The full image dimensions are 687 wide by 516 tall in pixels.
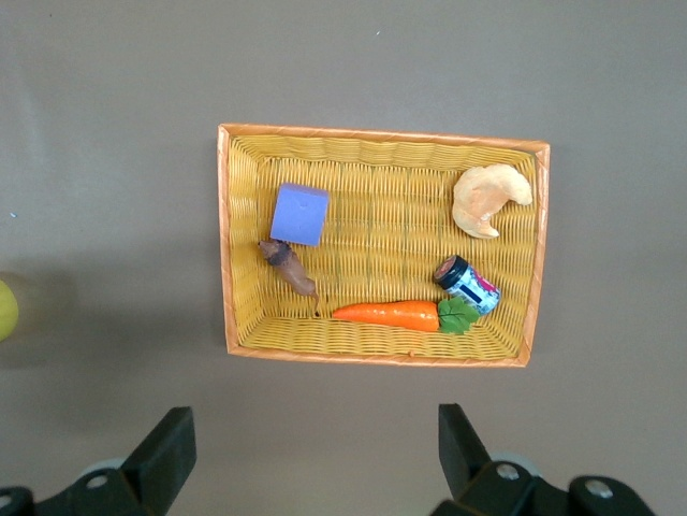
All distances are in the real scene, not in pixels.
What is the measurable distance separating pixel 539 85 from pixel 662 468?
0.598 m

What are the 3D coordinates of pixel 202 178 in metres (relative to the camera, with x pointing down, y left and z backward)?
(-0.107, 0.190, -0.549)

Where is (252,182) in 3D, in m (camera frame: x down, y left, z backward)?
(-0.099, 0.120, -0.533)

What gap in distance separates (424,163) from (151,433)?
1.538 feet

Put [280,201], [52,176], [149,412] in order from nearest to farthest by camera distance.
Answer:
1. [280,201]
2. [52,176]
3. [149,412]

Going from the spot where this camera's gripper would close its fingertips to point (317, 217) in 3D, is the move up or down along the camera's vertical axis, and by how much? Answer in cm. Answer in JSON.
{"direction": "up", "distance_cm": 11.0}

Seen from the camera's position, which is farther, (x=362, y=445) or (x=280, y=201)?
(x=362, y=445)

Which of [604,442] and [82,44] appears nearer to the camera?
[82,44]

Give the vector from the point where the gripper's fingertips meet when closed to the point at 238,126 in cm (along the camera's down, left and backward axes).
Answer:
(-21.1, 11.1, -30.7)

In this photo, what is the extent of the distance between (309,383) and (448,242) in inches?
10.94

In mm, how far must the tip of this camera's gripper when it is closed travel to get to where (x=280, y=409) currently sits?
471

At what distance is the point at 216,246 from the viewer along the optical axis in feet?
1.847

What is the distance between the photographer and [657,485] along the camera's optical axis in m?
0.633

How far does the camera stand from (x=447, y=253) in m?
0.565

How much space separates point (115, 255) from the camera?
0.564 m

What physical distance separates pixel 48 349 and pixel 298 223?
41.3cm

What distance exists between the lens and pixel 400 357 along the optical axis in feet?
1.751

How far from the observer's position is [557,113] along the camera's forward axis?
541 millimetres

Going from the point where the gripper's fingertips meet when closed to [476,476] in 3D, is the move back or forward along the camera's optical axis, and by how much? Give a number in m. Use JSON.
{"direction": "back", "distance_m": 0.056}

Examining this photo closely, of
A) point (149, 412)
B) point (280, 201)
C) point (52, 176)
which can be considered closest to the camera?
point (280, 201)

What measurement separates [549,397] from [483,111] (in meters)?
0.419

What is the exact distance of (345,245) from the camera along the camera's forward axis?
1.844 ft

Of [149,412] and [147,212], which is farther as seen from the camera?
[149,412]

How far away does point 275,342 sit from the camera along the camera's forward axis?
53.8 centimetres

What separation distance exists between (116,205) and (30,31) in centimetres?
23.3

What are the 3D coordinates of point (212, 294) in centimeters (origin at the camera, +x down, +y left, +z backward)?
(4.7, 18.5, -57.3)

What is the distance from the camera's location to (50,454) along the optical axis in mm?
608
